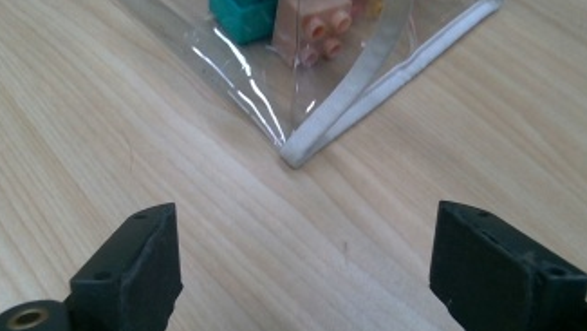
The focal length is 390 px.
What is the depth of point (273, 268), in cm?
15.2
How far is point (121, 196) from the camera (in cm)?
15.9
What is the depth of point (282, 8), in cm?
18.8
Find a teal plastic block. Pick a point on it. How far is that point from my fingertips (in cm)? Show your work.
Where the fingertips would meet: at (303, 222), depth ~ 11.2 cm
Teal plastic block: at (242, 6), depth ~ 19.3 cm
Forward = object depth - fingertip depth = 19.3 - 11.2 = 8.1 cm
Right of the fingertips ~ -2.3 cm
Down from the fingertips ~ -10.1 cm
Total distance = sqrt(forward**2 + right**2 + down**2) = sqrt(8.1**2 + (-2.3)**2 + (-10.1)**2) = 13.1 cm
